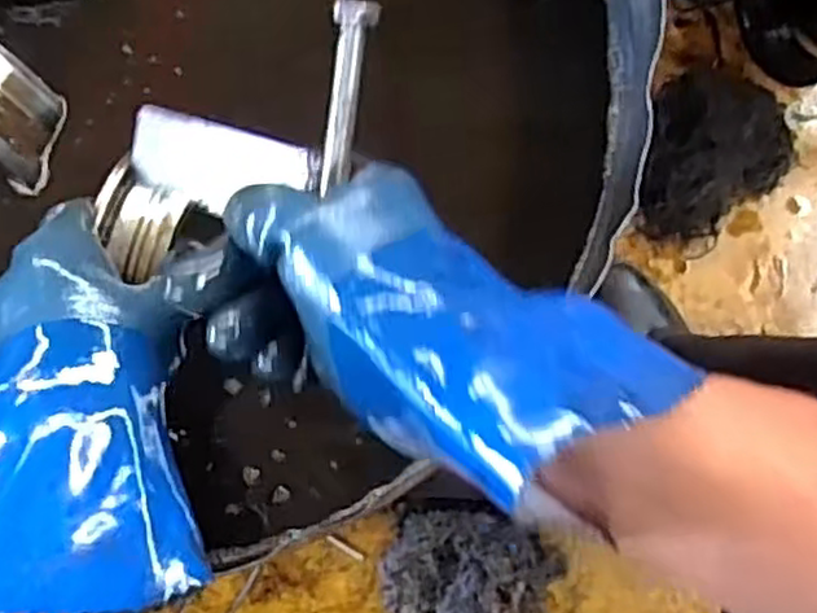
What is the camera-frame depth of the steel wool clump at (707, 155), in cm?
86.7
